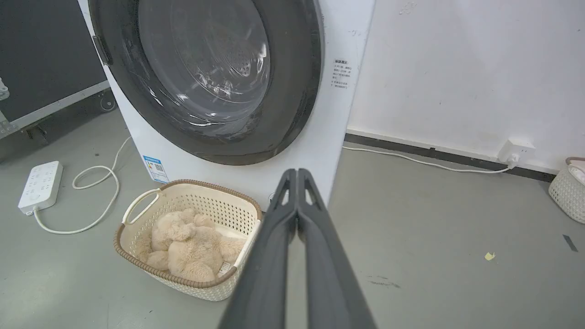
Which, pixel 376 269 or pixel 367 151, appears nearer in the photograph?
pixel 376 269

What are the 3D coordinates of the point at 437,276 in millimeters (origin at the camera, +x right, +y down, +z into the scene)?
(393, 312, 592)

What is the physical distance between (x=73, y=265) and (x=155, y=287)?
0.249 meters

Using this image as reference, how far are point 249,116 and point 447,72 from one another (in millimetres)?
746

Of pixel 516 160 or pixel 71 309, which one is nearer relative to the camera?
pixel 71 309

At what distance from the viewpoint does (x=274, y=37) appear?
1.192 feet

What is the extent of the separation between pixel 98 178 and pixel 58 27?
0.680 metres

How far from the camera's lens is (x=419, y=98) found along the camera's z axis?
2.834 feet

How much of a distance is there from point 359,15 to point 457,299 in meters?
0.684

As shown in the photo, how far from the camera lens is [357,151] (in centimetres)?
103.0

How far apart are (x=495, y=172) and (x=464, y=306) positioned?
66.4 cm

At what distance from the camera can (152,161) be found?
70.5 centimetres

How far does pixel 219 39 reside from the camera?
0.457 metres

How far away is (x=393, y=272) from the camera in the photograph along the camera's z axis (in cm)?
60.0

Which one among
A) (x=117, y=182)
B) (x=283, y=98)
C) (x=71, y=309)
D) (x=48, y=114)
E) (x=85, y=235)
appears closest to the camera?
(x=283, y=98)

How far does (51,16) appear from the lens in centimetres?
84.4

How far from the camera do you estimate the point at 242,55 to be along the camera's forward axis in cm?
46.1

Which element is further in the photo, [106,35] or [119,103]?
[119,103]

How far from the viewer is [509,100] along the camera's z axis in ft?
2.560

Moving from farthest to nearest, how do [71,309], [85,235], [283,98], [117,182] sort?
[117,182], [85,235], [71,309], [283,98]

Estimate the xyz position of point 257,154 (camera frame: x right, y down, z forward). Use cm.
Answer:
(-7.6, -1.5, 49.3)

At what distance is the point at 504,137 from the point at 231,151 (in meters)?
1.040

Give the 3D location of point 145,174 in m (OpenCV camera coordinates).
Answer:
(-0.557, 0.049, 0.841)
